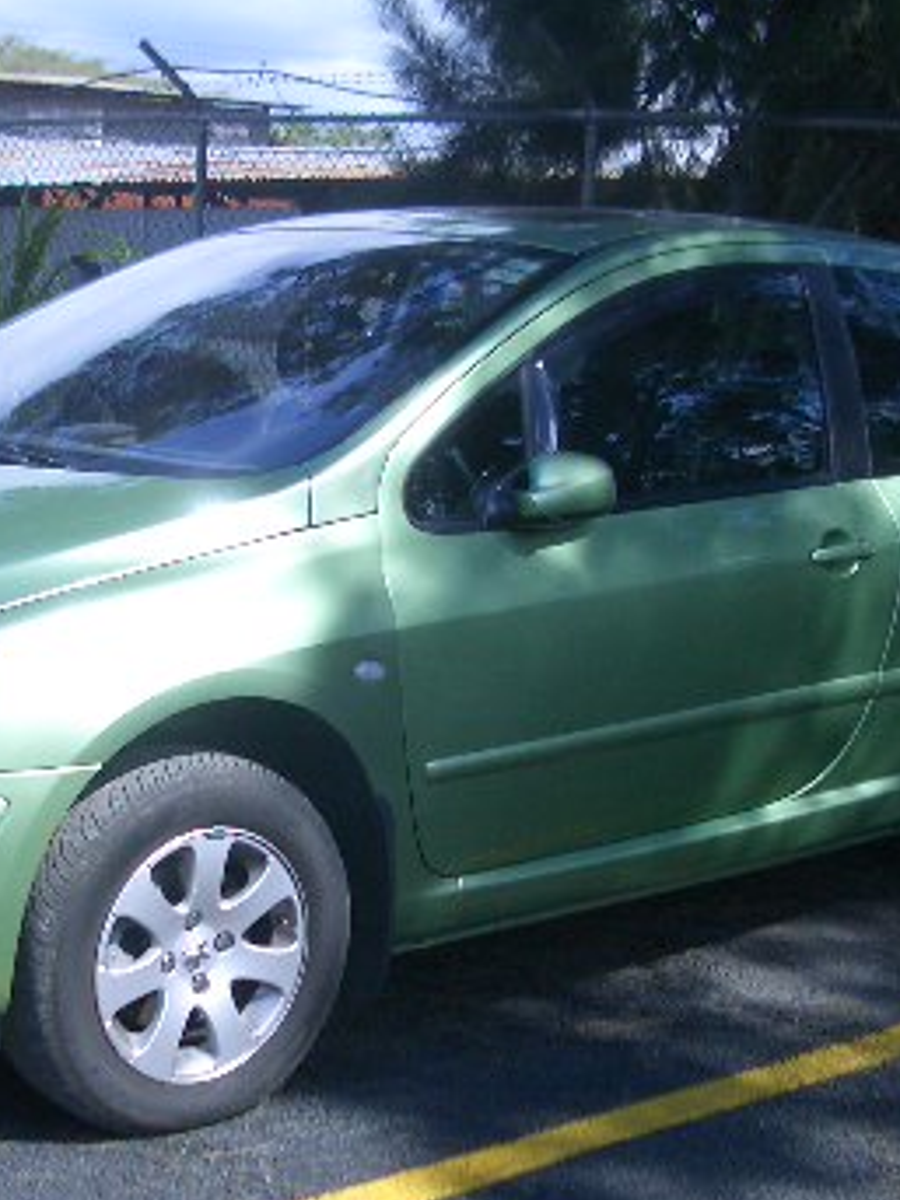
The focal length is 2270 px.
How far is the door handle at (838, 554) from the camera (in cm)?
444.4
